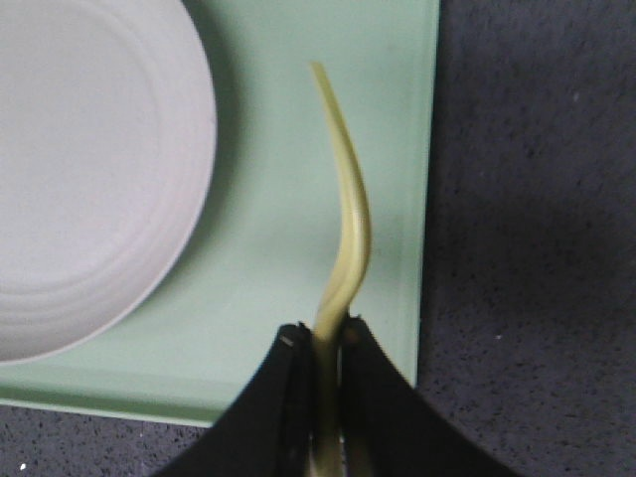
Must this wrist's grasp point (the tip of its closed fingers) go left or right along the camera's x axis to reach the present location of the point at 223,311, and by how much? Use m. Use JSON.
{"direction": "left", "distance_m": 0.050}

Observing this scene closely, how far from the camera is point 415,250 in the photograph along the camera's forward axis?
0.239 m

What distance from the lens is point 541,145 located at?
237mm

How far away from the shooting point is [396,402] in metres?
0.078

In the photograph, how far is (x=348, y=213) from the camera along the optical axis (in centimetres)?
11.5

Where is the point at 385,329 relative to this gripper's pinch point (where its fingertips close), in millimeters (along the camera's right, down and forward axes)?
(32, 19, 126)

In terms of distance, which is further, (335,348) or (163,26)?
(163,26)

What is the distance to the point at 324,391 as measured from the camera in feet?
0.339

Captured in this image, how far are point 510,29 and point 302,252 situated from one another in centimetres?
14.9

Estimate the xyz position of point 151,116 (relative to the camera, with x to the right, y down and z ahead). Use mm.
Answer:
(-85, -57, 255)

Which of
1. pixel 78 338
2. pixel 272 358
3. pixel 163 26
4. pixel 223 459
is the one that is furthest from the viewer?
pixel 163 26

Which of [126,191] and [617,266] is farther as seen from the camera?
[126,191]

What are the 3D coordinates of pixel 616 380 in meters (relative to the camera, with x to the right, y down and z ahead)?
(0.142, 0.072, 0.233)

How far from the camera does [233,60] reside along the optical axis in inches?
9.90

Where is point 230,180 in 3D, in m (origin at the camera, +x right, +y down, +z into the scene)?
(-0.044, -0.024, 0.251)

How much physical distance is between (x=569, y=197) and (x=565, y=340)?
0.224 feet

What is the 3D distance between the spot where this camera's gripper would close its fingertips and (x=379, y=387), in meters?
0.034

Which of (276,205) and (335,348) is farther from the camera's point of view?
(276,205)

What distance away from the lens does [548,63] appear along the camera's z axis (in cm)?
23.7

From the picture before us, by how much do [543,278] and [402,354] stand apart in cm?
7.6

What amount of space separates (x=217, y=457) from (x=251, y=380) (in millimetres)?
23

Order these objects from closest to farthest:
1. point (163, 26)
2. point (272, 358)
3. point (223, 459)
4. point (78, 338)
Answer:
point (223, 459) → point (272, 358) → point (78, 338) → point (163, 26)

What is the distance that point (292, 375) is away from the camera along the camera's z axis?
8.8 centimetres

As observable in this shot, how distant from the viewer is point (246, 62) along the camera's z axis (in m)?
0.251

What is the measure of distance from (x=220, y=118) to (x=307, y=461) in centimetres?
21.3

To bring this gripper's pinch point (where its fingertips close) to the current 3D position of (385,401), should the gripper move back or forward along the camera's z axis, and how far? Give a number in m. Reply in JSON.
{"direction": "back", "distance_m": 0.038}

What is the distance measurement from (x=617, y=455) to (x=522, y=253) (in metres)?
0.104
